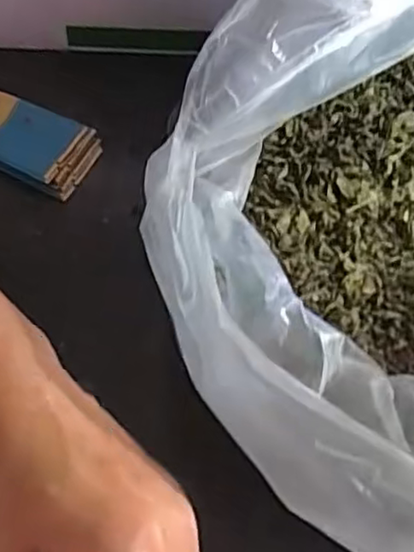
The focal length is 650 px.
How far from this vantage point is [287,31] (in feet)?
1.129

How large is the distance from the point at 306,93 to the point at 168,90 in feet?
0.786

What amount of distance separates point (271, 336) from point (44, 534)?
4.19 inches

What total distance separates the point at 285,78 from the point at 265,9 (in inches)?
1.53

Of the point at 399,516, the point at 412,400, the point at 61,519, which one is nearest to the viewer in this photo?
the point at 61,519

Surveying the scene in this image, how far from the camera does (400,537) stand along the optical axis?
23.2 cm

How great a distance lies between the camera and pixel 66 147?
1.514 feet

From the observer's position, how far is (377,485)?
0.748 ft

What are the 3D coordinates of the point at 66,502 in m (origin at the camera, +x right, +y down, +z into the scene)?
(-0.043, 0.068, 0.206)

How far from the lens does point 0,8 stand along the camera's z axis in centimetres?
49.3

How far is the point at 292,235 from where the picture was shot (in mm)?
321

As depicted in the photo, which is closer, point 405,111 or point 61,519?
point 61,519

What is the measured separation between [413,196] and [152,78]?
28.0 centimetres

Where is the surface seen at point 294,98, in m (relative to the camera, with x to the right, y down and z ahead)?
(0.048, -0.097, 0.350)

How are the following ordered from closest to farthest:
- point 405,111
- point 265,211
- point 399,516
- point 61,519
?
point 61,519
point 399,516
point 265,211
point 405,111

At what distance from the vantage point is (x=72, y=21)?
0.507m

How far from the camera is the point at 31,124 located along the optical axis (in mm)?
471

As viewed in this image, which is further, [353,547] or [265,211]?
[265,211]

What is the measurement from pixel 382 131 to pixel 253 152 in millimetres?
81

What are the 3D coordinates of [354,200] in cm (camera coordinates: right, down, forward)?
(7.5, -4.0, 34.0)

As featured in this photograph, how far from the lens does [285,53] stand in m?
0.348

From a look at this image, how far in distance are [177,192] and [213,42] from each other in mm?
99

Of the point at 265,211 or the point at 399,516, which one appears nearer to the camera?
the point at 399,516
